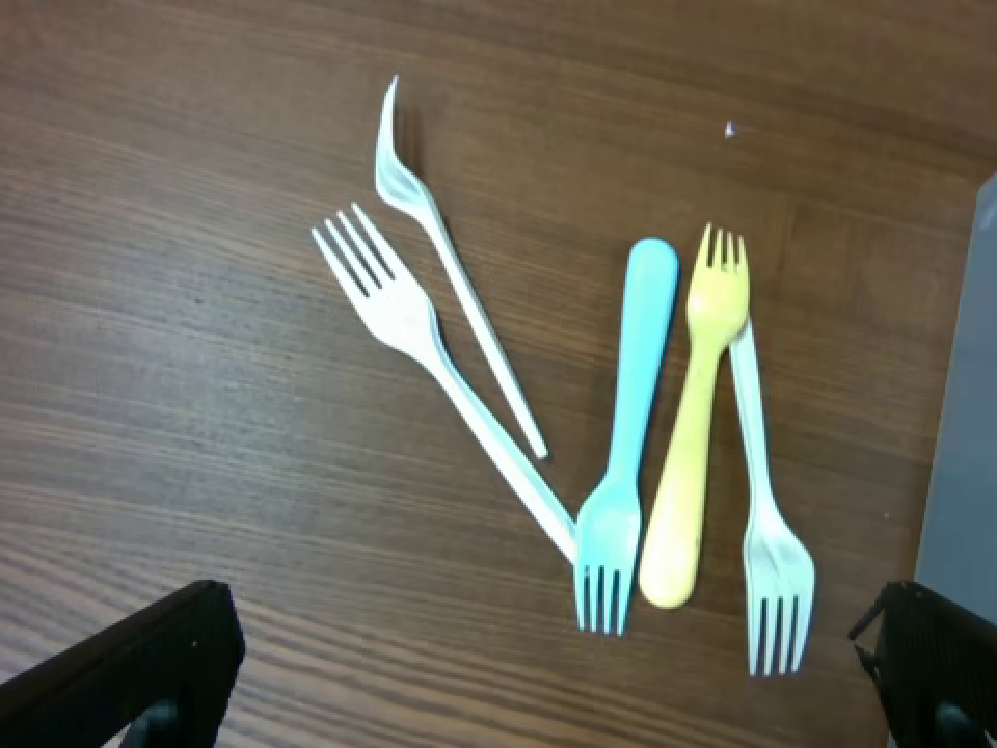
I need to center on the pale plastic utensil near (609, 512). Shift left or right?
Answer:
Right, I think.
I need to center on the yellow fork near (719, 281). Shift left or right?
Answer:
Right, I think.
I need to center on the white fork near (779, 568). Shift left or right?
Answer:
Right, I think.
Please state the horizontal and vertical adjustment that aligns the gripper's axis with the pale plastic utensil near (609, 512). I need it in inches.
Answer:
You'd move 0.7 inches right and 3.5 inches down.
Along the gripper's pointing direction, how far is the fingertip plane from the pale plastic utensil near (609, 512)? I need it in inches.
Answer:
5.5 inches forward.
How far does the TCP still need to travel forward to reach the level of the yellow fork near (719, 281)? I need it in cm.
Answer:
Around 20.1 centimetres forward.
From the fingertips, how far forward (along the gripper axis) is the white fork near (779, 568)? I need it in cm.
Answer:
The white fork near (779, 568) is 13.1 centimetres ahead.
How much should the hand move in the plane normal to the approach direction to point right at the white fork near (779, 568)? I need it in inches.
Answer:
You'd move 3.4 inches right and 4.3 inches down.
